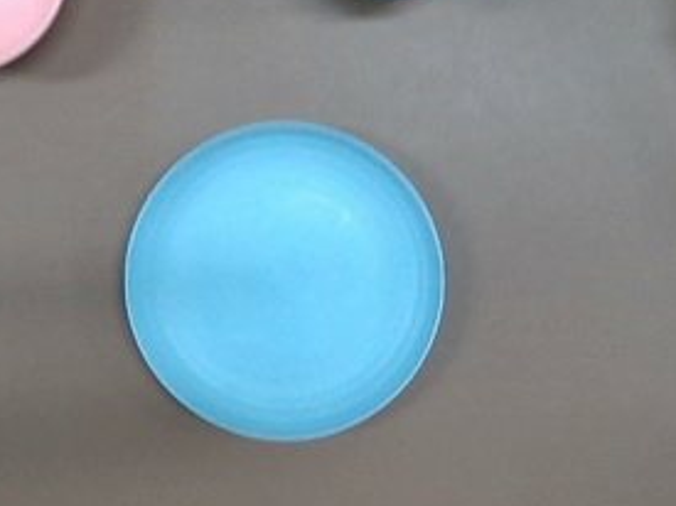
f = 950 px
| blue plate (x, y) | column 286, row 281 |
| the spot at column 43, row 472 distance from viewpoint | 0.63 m. |
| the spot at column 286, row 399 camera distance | 0.62 m. |
